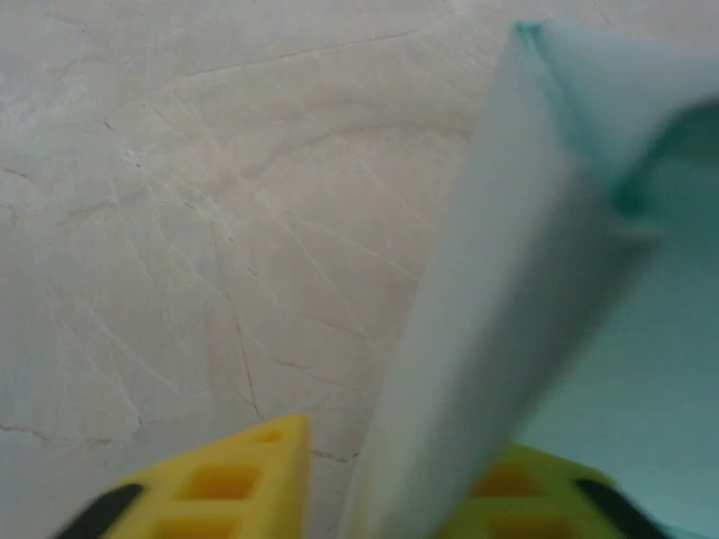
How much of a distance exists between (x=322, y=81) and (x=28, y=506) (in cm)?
18.6

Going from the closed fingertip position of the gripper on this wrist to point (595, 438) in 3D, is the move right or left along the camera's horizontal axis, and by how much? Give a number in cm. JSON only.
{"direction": "right", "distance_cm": 6.7}

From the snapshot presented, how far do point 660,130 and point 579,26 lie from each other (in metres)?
0.066

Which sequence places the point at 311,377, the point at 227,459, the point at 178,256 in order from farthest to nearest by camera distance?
the point at 178,256 > the point at 311,377 > the point at 227,459

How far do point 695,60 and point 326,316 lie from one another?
0.548ft

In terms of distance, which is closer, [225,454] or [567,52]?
[225,454]

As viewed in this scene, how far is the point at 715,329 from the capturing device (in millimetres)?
126

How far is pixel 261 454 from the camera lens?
0.237 feet

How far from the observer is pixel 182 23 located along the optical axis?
204 mm

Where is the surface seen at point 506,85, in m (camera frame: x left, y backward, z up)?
(-0.056, -0.161, 0.068)

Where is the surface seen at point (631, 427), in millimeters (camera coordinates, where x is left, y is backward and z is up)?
(-77, -121, -43)

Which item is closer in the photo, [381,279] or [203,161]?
[381,279]

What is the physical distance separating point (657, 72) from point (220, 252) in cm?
17.1

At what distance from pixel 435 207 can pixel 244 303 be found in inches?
2.99

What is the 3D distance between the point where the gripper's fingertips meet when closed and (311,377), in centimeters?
5.3

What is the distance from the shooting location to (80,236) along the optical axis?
0.173m

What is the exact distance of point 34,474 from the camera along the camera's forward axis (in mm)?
145

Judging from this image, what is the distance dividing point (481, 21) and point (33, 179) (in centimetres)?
20.0

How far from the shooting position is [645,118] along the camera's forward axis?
140 mm

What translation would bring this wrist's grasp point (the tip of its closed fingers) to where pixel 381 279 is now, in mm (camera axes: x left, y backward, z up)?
(-9, -59, 32)

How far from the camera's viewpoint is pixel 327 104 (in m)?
0.179

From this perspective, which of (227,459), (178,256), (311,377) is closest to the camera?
(227,459)

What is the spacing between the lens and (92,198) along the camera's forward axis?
178 mm

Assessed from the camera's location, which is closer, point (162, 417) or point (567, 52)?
point (162, 417)

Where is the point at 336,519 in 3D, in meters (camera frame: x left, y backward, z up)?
(0.005, -0.130, -0.074)

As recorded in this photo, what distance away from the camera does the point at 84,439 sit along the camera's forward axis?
0.481 feet

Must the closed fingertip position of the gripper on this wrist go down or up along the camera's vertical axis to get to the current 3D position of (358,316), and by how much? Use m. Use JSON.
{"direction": "up", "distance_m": 0.020}
